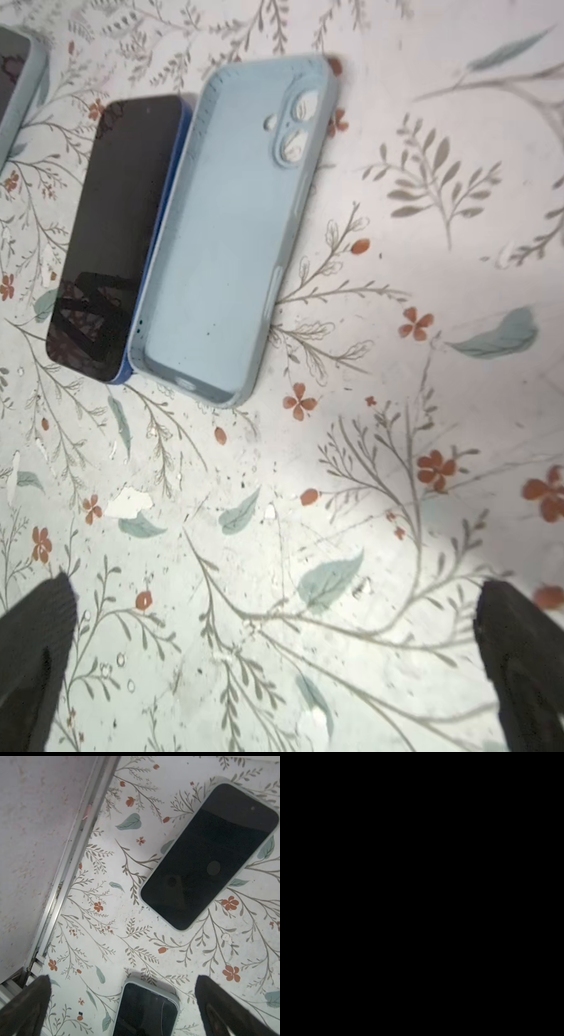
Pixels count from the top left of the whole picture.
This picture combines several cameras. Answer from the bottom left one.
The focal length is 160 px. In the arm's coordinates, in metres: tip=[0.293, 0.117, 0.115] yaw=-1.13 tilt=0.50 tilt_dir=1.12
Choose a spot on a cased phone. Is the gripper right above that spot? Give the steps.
Cased phone: at (147, 1008)
Going straight down, the gripper lands at: (151, 929)
Error right in the picture ≈ 0.000 m
Error up in the picture ≈ -0.092 m
Picture right, in the arm's axes = (cos(yaw), sin(yaw)) = (cos(-1.13), sin(-1.13)) = (0.427, -0.904)
Picture up, in the arm's axes = (-sin(yaw), cos(yaw)) = (0.904, 0.427)
Move = error right * picture right + error up * picture up = 0.000 * (0.427, -0.904) + (-0.092) * (0.904, 0.427) = (-0.083, -0.039) m
Target = tip + move = (0.293, 0.117) + (-0.083, -0.039) = (0.210, 0.078) m
Length of the move = sqrt((-0.083)^2 + (-0.039)^2) = 0.092 m
Lined up (within 0.02 m)? 0.092 >= 0.02, so no
